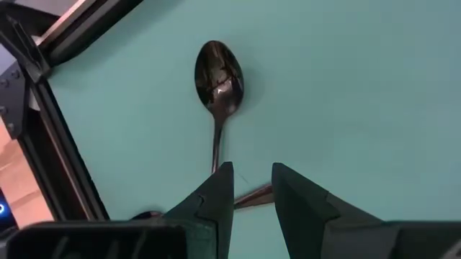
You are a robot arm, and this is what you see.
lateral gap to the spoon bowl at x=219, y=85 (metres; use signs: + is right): -0.02
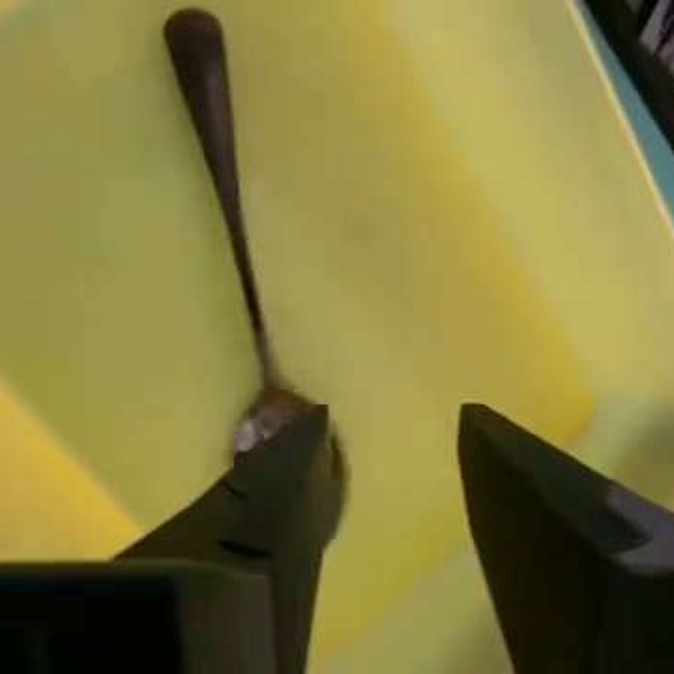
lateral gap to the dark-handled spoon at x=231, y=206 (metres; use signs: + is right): -0.05
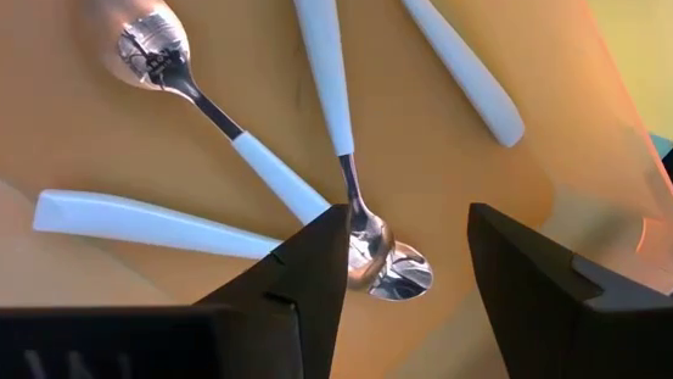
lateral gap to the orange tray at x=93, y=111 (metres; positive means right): -0.11
